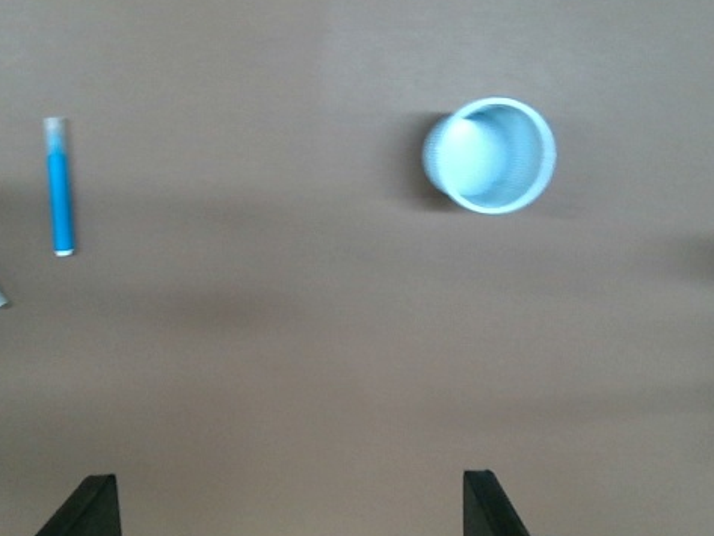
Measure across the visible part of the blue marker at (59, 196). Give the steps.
Real size ≈ 13.2 cm
Edges: (54, 117), (64, 256)
Size in the image = √((64 − 54)² + (256 − 117)²) = 139 px
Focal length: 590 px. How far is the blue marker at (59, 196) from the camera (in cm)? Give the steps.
Depth = focal length × real size / size in the image = 590 × 13.2 / 139 = 56.0 cm
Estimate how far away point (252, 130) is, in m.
0.548
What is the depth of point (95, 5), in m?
0.525
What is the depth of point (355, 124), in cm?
54.5
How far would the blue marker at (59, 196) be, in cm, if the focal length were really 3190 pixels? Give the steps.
Depth = focal length × real size / size in the image = 3190 × 13.2 / 139 = 302.9 cm
